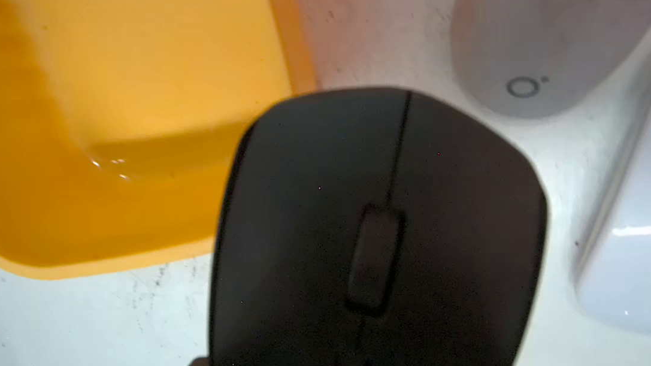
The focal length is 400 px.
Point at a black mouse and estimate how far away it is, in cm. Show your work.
Position in the image: (325, 278)
Edge pixels: (212, 267), (525, 323)
Span in the image = √((525 - 212)² + (323 - 267)²) = 318 px
Real span ≈ 6.0 cm
Depth = focal length × real span / span in the image = 400 × 6.0 / 318 = 7.5 cm
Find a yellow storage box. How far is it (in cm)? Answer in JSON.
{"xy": [70, 93], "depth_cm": 20.8}
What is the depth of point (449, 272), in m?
0.073
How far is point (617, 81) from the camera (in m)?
0.166
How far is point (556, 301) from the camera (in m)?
0.195
